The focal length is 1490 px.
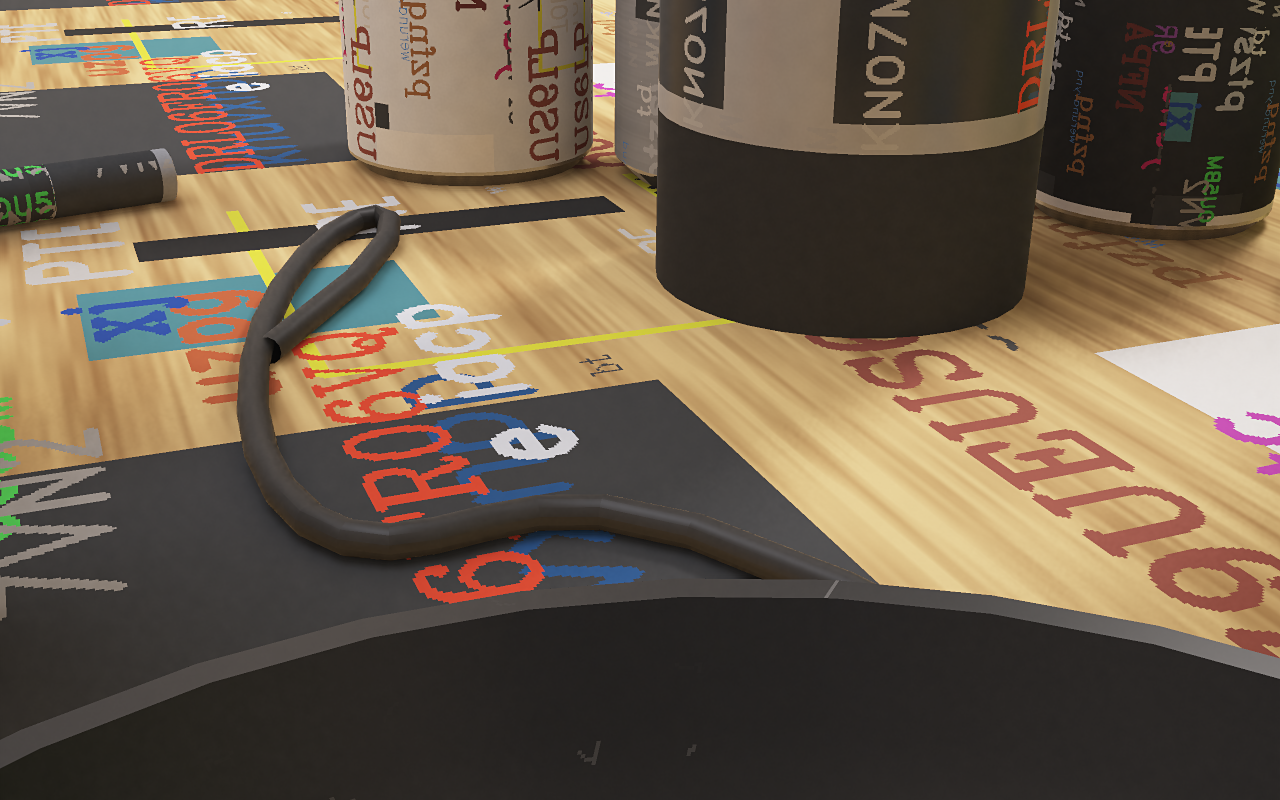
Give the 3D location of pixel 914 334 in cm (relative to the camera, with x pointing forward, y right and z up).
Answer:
(32.1, 5.9, 1.4)

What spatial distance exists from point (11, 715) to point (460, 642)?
0.331ft

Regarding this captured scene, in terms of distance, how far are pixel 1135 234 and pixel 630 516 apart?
210mm

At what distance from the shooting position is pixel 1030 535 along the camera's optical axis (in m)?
0.239

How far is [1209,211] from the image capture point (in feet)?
1.249

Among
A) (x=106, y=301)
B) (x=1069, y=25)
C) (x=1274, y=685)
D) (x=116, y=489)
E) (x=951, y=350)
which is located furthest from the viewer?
(x=1069, y=25)

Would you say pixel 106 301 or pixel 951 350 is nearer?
pixel 951 350

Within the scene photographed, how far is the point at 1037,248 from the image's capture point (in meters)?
0.380

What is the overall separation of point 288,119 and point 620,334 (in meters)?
0.229

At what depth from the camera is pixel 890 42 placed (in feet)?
0.966

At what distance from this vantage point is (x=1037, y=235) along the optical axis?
39.0cm

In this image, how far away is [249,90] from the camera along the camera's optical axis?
0.543 m

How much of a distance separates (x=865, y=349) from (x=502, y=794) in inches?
8.10

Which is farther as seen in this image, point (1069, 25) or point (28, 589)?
point (1069, 25)

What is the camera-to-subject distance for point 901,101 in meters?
0.299

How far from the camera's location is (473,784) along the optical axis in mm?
120

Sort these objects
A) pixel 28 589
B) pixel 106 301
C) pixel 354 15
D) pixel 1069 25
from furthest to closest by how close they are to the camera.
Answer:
pixel 354 15 > pixel 1069 25 > pixel 106 301 > pixel 28 589

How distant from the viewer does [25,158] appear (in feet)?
1.476

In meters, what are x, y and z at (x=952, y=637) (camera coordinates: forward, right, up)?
(0.122, 0.026, -0.019)

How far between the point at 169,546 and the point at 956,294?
173mm

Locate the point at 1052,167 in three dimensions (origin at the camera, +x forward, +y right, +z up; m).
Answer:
(0.395, 0.109, 0.062)

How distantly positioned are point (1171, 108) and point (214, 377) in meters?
0.239
